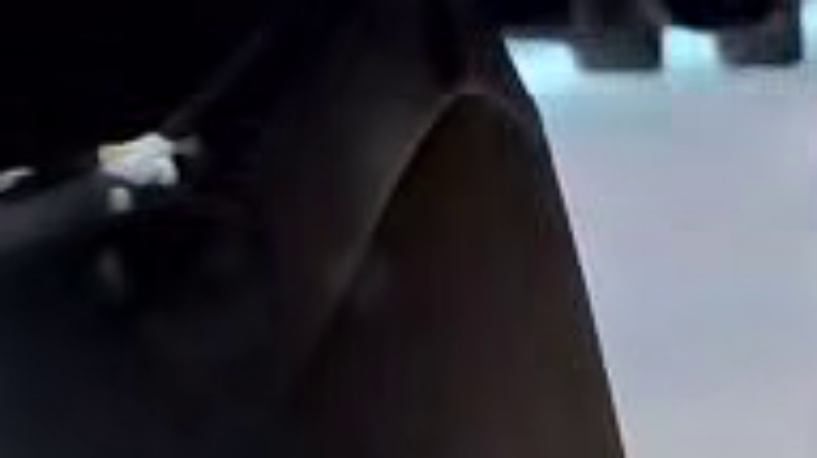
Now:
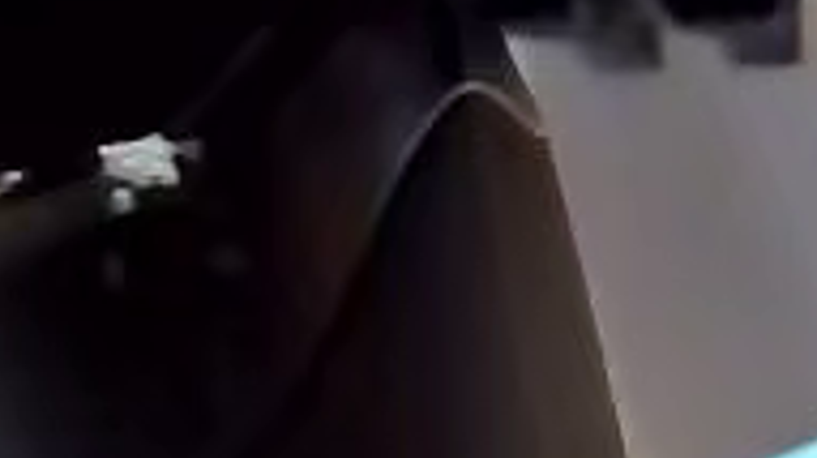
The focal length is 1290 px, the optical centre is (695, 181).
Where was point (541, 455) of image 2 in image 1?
on the gripper
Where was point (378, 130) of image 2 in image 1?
on the gripper
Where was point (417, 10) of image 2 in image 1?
on the gripper
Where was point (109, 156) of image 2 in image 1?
on the gripper
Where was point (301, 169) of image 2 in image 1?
on the gripper
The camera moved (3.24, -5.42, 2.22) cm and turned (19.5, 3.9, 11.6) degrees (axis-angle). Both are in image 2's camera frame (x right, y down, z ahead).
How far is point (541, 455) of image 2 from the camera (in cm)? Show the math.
Match in image 1: it moves with the camera, so can't triangulate
Estimated depth ~ 7.2 cm
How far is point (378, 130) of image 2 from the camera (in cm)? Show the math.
Match in image 1: it moves with the camera, so can't triangulate
Estimated depth ~ 6.5 cm
